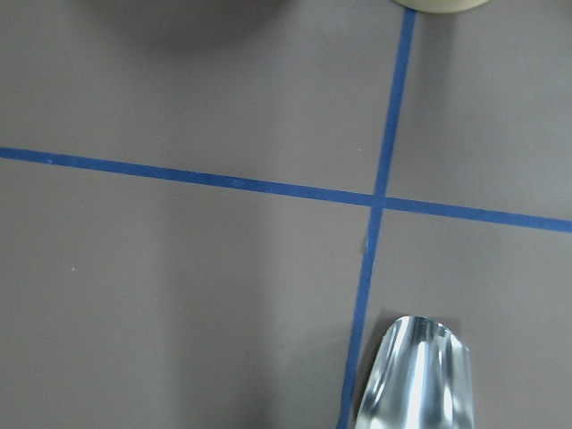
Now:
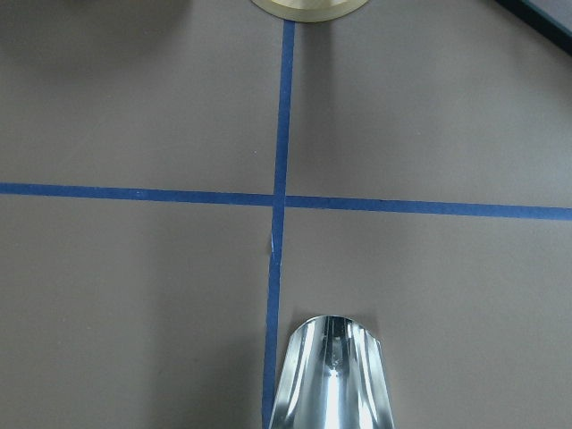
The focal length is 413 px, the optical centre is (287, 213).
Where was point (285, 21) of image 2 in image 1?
[406, 10]
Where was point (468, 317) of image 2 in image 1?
[548, 328]
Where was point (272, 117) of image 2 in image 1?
[380, 114]
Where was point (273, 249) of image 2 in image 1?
[368, 249]
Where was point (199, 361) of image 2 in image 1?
[287, 347]
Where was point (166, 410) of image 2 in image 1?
[253, 388]
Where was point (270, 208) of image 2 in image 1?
[368, 208]
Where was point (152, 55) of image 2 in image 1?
[257, 34]
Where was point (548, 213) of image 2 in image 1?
out of view
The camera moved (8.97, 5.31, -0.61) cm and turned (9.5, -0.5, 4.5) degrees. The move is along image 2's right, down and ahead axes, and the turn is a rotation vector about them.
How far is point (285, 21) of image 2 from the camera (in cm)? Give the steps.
In image 1: (406, 10)
Lens distortion: small
Without the rotation = (406, 10) rotated by (-9.5, 0.5, -4.5) degrees = (389, 81)
Parallax in x = 389 − 285 = 104 px
Pixels from centre = 389 − 287 = 102 px
Depth = (focal length × move right − pixels from centre × move ahead) / parallax = (413 × 8.97 − 102 × (-0.61)) / 104 = (3704.61 − (-62.22)) / 104 = 3766.83 / 104 = 36.2 cm
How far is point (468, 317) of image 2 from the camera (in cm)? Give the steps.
In image 1: (548, 328)
Lens distortion: small
Without the rotation = (548, 328) rotated by (-9.5, 0.5, -4.5) degrees = (580, 384)
Parallax in x = 580 − 468 = 112 px
Pixels from centre = 580 − 287 = 293 px
Depth = (focal length × move right − pixels from centre × move ahead) / parallax = (413 × 8.97 − 293 × (-0.61)) / 112 = (3704.61 − (-178.73)) / 112 = 3883.34 / 112 = 34.7 cm
